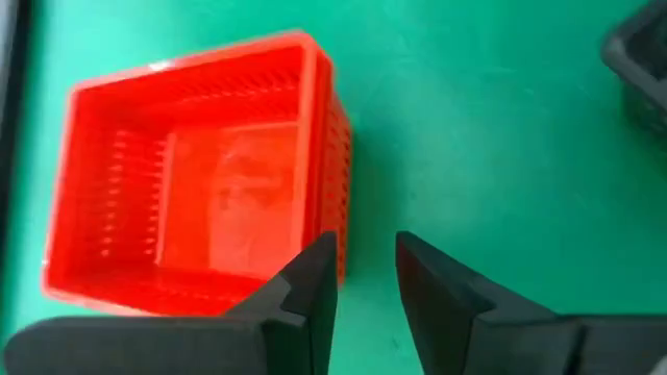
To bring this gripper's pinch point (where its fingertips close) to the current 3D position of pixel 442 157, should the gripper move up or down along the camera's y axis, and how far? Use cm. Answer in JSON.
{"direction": "up", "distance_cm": 3.5}

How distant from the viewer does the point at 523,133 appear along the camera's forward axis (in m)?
0.15

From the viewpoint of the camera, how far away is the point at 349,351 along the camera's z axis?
0.558 ft

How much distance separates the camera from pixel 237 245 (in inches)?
7.77

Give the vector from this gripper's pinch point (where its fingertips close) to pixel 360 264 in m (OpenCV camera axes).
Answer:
(0.002, 0.019, 0.064)

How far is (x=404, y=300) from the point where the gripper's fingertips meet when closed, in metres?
0.02

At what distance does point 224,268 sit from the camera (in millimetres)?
199

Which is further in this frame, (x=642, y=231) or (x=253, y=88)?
(x=253, y=88)

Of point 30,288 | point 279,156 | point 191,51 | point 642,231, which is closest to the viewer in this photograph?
point 642,231

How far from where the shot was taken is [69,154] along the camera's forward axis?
0.589ft

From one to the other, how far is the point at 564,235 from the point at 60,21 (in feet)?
1.51

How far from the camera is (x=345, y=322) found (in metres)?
0.17

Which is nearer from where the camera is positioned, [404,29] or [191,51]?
[404,29]

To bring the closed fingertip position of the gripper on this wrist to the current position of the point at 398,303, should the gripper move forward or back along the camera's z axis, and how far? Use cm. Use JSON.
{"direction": "forward", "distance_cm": 5.3}

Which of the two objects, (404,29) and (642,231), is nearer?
(642,231)

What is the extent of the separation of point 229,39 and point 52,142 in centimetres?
22.1

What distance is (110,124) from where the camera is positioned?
198 millimetres

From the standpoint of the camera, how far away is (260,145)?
0.650 feet

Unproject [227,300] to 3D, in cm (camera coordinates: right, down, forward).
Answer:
(-5.1, 5.2, 15.9)

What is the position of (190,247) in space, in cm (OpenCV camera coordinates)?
(-9.2, 3.6, 21.2)

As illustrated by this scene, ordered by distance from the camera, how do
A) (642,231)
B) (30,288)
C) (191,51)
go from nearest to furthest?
(642,231), (191,51), (30,288)

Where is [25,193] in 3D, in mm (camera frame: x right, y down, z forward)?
(-305, 2, 327)

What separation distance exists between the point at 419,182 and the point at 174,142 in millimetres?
164

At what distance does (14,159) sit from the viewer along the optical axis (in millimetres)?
344

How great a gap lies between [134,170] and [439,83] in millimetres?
187

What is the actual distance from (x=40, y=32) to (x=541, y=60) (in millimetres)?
464

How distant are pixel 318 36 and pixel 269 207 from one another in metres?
0.10
